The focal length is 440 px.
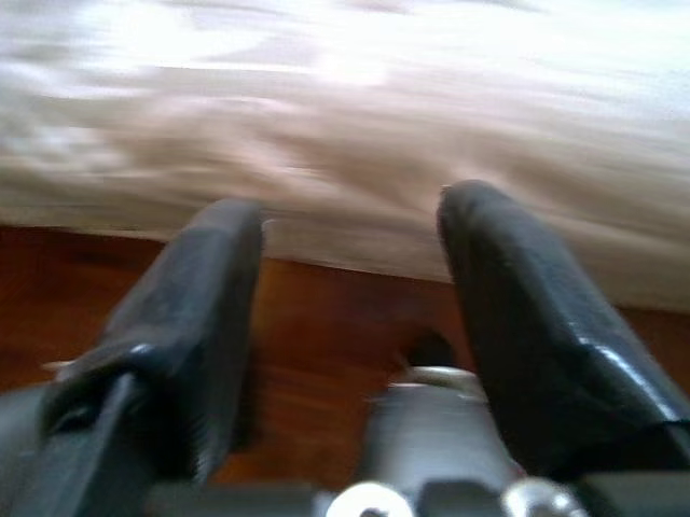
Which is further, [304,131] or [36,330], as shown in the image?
[36,330]

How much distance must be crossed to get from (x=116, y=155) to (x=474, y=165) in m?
0.276

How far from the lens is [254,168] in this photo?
32.9 cm

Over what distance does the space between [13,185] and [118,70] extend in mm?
154

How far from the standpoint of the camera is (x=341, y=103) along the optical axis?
299mm

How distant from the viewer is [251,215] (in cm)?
8.4

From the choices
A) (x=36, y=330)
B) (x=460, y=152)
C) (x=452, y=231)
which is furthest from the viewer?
(x=36, y=330)

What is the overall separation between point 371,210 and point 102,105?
0.222 metres

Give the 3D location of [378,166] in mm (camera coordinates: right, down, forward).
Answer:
(28, -65, 310)

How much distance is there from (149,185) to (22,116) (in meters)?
0.105

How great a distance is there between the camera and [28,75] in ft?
1.075

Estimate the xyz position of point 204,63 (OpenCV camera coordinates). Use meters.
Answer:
(-0.099, -0.141, 0.311)

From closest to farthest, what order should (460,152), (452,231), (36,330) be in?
(452,231)
(460,152)
(36,330)

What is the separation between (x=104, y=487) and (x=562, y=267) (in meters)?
0.068

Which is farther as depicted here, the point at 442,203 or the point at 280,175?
the point at 280,175

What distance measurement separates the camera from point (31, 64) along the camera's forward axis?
0.327 metres

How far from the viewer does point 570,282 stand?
0.060 meters

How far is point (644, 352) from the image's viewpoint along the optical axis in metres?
0.059

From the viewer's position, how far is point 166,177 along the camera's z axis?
0.348 m

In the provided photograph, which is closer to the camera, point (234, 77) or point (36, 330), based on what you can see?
point (234, 77)

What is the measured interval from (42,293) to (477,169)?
959mm

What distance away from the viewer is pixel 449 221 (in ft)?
0.302

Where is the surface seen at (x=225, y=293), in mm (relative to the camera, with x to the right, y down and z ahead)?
(-17, 6, 65)
